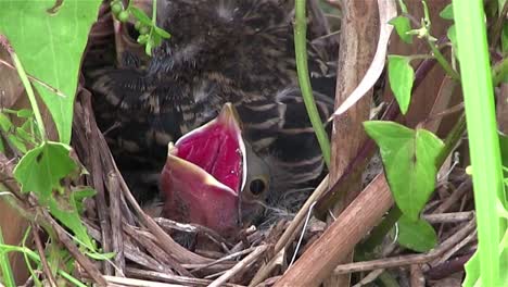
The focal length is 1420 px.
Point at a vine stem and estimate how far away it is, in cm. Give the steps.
Location: (29, 95)
Edge pixels: (11, 50), (46, 139)
Size in pixels = sqrt((46 - 11)**2 + (139 - 50)**2) = 96 px
Physical size ~ 2.1 cm
Depth = focal length * physical size / size in pixels = 1420 * 2.1 / 96 = 31.1 cm
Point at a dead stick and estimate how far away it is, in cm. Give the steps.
Location: (410, 257)
Edge pixels: (335, 272), (473, 229)
Size in pixels = sqrt((473 - 335)**2 + (272 - 229)**2) = 145 px
Physical size ~ 3.8 cm
Depth = focal length * physical size / size in pixels = 1420 * 3.8 / 145 = 37.2 cm
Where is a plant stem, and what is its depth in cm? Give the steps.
Location: (395, 210)
Edge pixels: (365, 251), (465, 117)
Size in pixels = sqrt((465 - 365)**2 + (251 - 117)**2) = 167 px
Physical size ~ 4.4 cm
Depth = focal length * physical size / size in pixels = 1420 * 4.4 / 167 = 37.4 cm
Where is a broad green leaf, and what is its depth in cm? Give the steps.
Location: (49, 186)
Edge pixels: (34, 149), (91, 248)
Size in pixels = sqrt((91 - 34)**2 + (248 - 149)**2) = 114 px
Physical size ~ 2.7 cm
Depth = focal length * physical size / size in pixels = 1420 * 2.7 / 114 = 33.6 cm
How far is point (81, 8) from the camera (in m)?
0.306
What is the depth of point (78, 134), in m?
0.407
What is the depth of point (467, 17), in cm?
25.5
